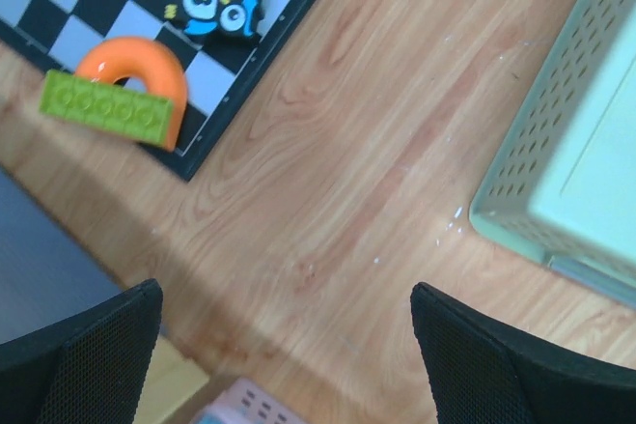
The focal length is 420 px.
Measure the sideways offset of the white basket at column 582, row 195 from the jaws. No need to be exact. Say it as you would aloud.
Answer: right: six inches
What's the approach distance from the fingertips to the white basket at column 582, row 195? No need to be exact. Say it as you would aloud.
Answer: three inches
